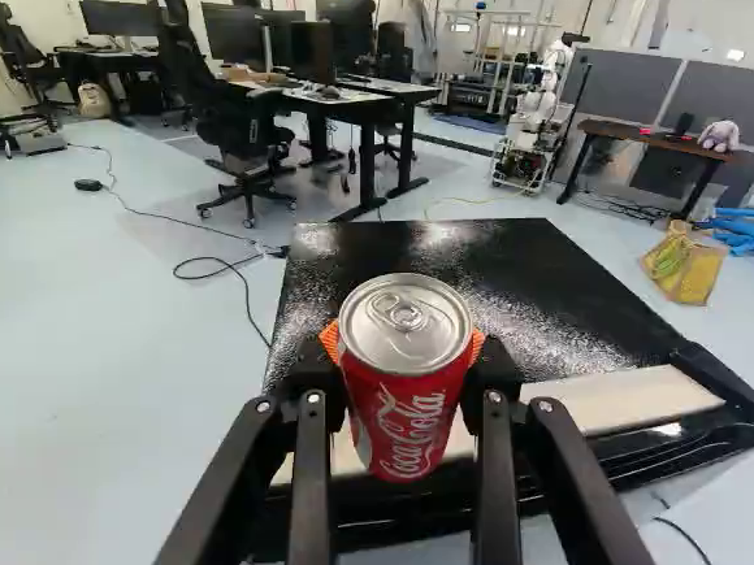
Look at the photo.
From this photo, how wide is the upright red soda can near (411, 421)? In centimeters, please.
About 5.1cm

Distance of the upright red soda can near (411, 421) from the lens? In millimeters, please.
About 137mm

